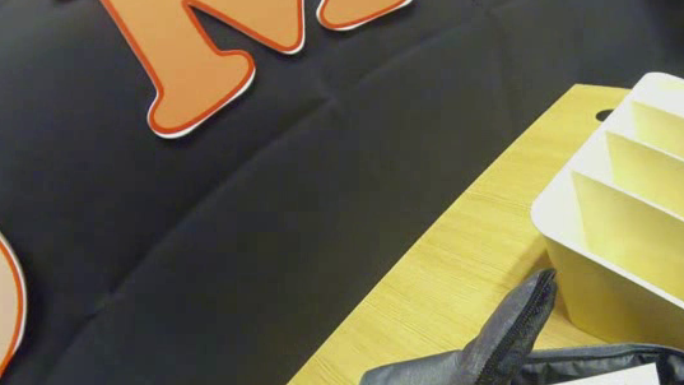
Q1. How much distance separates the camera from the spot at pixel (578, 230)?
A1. 38.2 cm

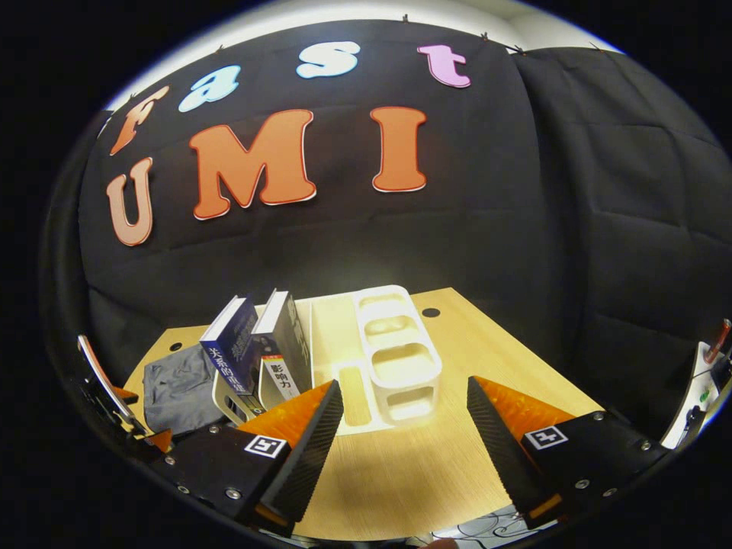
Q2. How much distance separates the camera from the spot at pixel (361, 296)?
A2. 44.8 cm

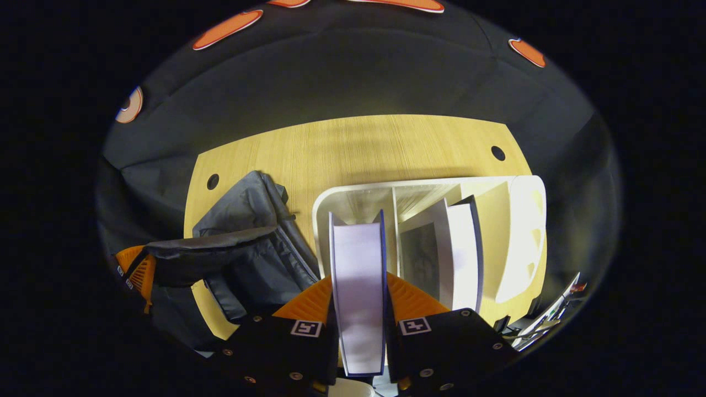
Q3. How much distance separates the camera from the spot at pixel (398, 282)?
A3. 11.7 cm

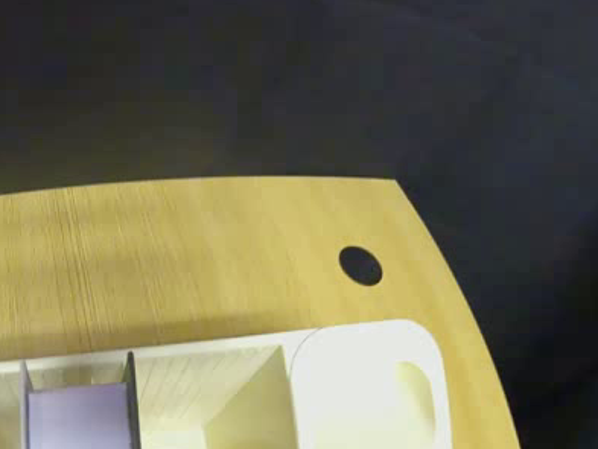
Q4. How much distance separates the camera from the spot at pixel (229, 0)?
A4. 35.7 cm

